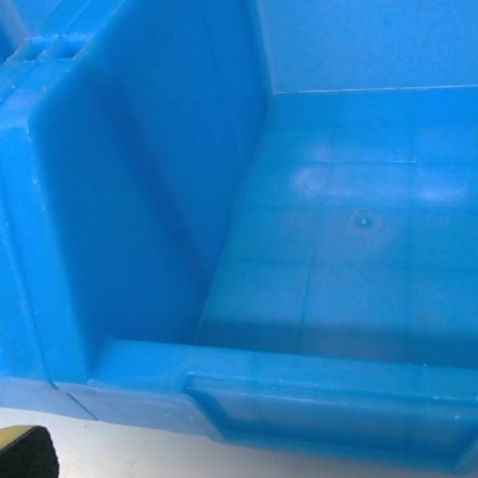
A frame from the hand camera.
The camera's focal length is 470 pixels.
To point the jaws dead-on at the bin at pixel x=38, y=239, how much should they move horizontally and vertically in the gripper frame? left: 5.8 centimetres, up: 3.2 centimetres
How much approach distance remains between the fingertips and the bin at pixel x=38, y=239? 3.6 centimetres
